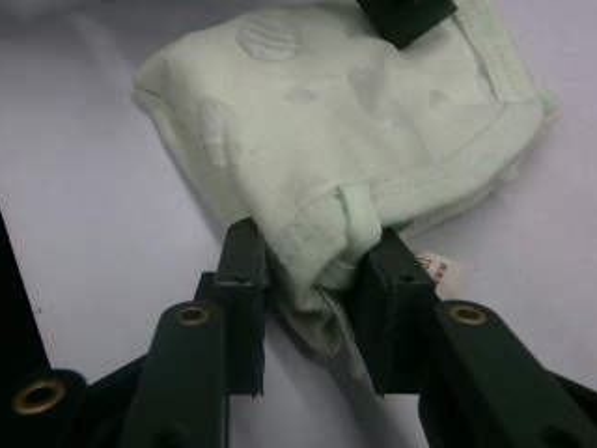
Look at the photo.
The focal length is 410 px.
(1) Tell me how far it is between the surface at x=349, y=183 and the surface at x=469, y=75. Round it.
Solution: 0.07 m
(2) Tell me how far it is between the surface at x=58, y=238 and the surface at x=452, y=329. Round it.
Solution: 0.11 m
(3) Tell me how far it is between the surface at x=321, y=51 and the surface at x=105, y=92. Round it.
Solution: 0.08 m
